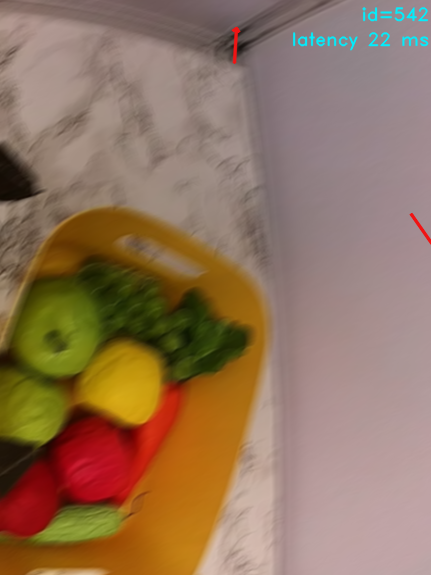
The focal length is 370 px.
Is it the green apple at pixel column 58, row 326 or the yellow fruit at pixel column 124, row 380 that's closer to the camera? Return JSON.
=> {"estimate": "green apple"}
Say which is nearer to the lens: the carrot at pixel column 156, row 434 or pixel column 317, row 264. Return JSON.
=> {"estimate": "carrot at pixel column 156, row 434"}
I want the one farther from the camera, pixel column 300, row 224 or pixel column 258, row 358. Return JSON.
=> {"estimate": "pixel column 300, row 224"}
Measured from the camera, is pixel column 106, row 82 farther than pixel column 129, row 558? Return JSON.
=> {"estimate": true}
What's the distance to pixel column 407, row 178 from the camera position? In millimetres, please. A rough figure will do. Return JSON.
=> {"estimate_mm": 367}
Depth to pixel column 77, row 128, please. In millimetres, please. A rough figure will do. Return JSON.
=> {"estimate_mm": 322}
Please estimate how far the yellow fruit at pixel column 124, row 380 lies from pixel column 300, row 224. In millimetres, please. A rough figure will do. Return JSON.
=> {"estimate_mm": 321}
